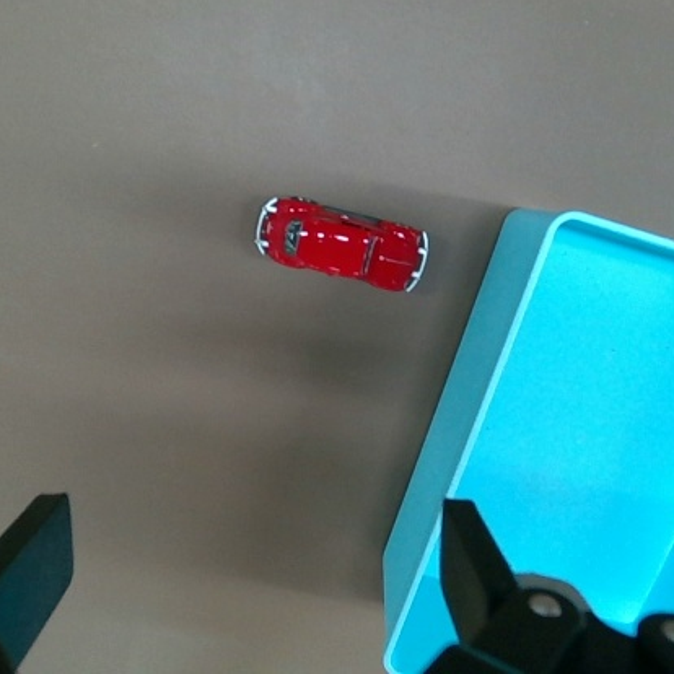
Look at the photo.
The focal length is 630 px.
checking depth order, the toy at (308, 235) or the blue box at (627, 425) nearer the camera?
the toy
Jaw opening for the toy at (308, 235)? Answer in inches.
1.7 inches
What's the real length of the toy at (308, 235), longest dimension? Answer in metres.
0.115 metres
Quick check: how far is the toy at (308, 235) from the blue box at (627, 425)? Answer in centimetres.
28.3 centimetres
